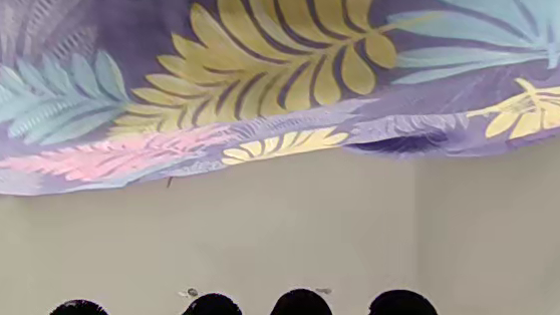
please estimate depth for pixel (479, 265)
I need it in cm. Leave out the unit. 62.2
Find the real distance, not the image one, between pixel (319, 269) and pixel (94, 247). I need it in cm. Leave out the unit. 26.1
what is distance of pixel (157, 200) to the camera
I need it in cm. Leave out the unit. 64.9
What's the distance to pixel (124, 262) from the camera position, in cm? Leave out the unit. 63.3
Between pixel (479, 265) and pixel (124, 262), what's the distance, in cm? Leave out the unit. 40.0
